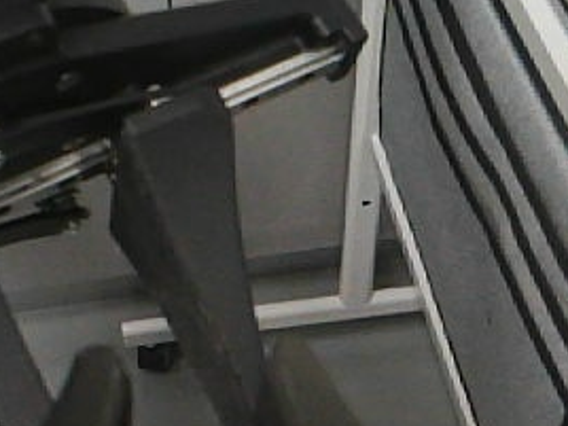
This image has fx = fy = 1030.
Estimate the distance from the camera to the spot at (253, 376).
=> 18.2 centimetres.
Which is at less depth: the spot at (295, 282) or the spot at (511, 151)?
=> The spot at (511, 151).
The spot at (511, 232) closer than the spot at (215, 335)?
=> Nope.
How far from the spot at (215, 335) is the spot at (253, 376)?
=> 0.9 centimetres.
